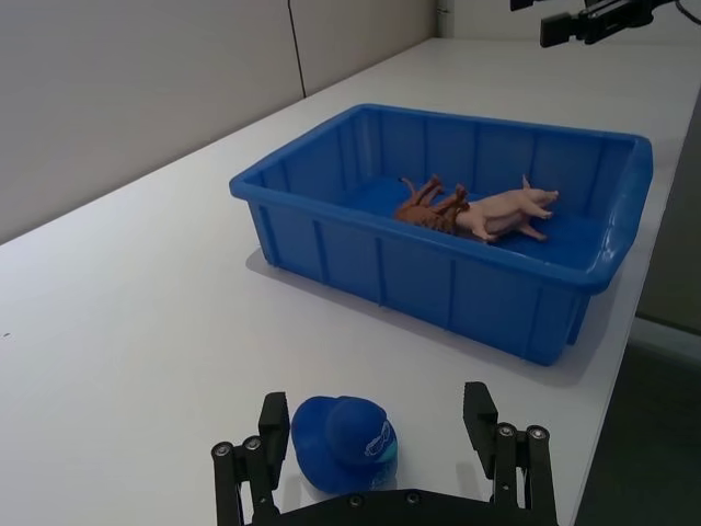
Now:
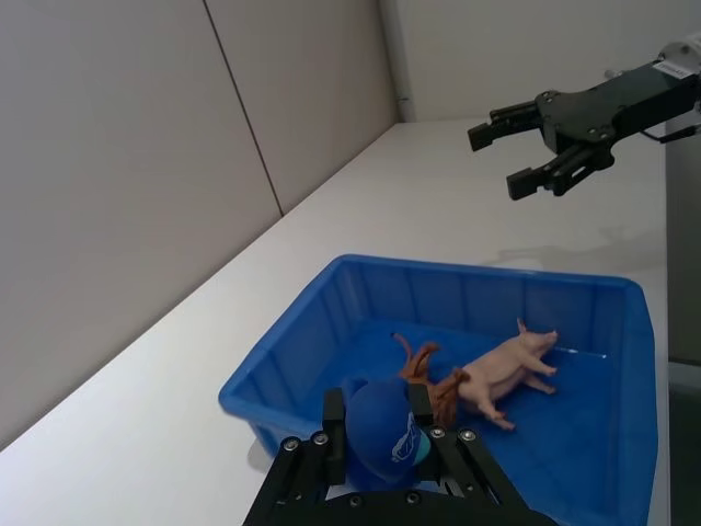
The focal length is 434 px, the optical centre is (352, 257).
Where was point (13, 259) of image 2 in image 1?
[41, 52]
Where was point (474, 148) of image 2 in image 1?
[514, 7]
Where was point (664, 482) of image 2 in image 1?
[630, 309]
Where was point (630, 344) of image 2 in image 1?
[629, 175]
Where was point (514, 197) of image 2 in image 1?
[544, 44]
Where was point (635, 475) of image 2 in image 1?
[611, 249]
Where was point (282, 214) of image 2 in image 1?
[305, 95]
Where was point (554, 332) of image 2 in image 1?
[556, 192]
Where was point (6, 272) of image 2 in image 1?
[33, 63]
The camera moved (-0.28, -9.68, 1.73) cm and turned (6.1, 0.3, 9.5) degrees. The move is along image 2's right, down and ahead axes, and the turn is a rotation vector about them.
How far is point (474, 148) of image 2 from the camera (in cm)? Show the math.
Same point in image 1: (514, 7)
Lens distortion: small
Corrected for the turn = (514, 7) rotated by (-6.1, -0.3, -9.5) degrees = (465, 44)
Parallax in y = 44 - 148 = -104 px
Pixels from centre = 44 - 257 = -213 px
Depth = (focal length × move down - pixels from centre × move ahead) / parallax = (434 × (-9.68) - (-213) × 1.73) / (-104) = (-4201.12 - (-368.49)) / (-104) = -3832.63 / (-104) = 36.9 cm
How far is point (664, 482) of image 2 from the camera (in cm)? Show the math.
Same point in image 1: (630, 309)
Lens distortion: small
Corrected for the turn = (630, 309) rotated by (-6.1, -0.3, -9.5) degrees = (639, 309)
Parallax in y = 309 - 482 = -173 px
Pixels from centre = 309 - 257 = 52 px
Depth = (focal length × move down - pixels from centre × move ahead) / parallax = (434 × (-9.68) - 52 × 1.73) / (-173) = (-4201.12 - 89.96) / (-173) = -4291.08 / (-173) = 24.8 cm
